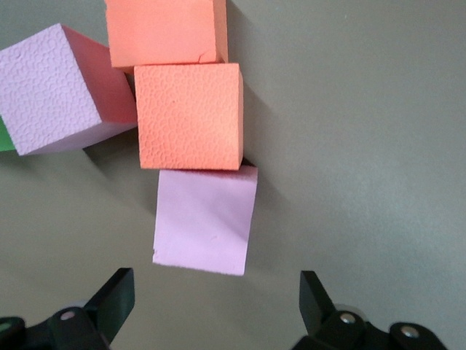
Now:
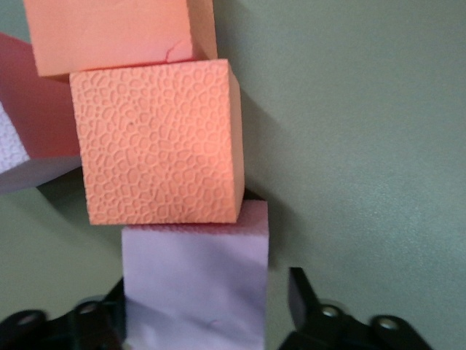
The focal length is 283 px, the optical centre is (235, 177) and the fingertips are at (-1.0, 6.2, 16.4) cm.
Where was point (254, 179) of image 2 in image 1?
[249, 150]
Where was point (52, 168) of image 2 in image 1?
[104, 132]
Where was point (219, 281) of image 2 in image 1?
[221, 208]
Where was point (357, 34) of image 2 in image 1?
[330, 46]
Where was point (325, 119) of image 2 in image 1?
[304, 107]
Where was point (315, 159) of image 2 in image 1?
[296, 136]
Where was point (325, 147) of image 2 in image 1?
[303, 128]
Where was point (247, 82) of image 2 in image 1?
[249, 77]
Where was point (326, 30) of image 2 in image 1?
[308, 42]
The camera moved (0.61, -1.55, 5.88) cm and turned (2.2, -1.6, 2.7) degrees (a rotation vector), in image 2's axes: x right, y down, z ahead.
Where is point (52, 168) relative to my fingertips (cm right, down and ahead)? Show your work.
Match in image 1: (104, 132)
Lens distortion: small
Without the rotation = (104, 132) rotated by (-2.2, 1.6, -2.7) degrees = (112, 149)
Parallax in x = 112 - 52 = 60 px
Pixels from centre = 112 - 235 = -123 px
Depth = (focal length * move right - pixels from centre * move ahead) / parallax = (283 * 0.61 - (-123) * 5.88) / 60 = (172.63 - (-723.24)) / 60 = 895.87 / 60 = 14.9 cm
Right of the camera = (x - centre x) * depth / focal length = (52 - 235) * 14.9 / 283 = -9.6 cm
Down from the camera = (y - centre y) * depth / focal length = (168 - 177) * 14.9 / 283 = -0.5 cm
Offset = (right, down, depth) - fingertips = (-9.6, -0.5, 14.9) - (-1.0, 6.2, 16.4) = (-8.6, -6.7, -1.5) cm
Between the fingers? no
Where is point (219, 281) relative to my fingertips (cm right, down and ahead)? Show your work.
Match in image 1: (221, 208)
Lens distortion: small
Without the rotation = (221, 208) rotated by (-2.2, 1.6, -2.7) degrees = (231, 219)
Parallax in y = 219 - 281 = -62 px
Pixels from centre = 219 - 177 = 42 px
Depth = (focal length * move down - pixels from centre * move ahead) / parallax = (283 * (-1.55) - 42 * 5.88) / (-62) = (-438.65 - 246.96) / (-62) = -685.61 / (-62) = 11.1 cm
Right of the camera = (x - centre x) * depth / focal length = (219 - 235) * 11.1 / 283 = -0.6 cm
Down from the camera = (y - centre y) * depth / focal length = (281 - 177) * 11.1 / 283 = 4.1 cm
Offset = (right, down, depth) - fingertips = (-0.6, 4.1, 11.1) - (-1.0, 6.2, 16.4) = (0.4, -2.1, -5.3) cm
Between the fingers? no
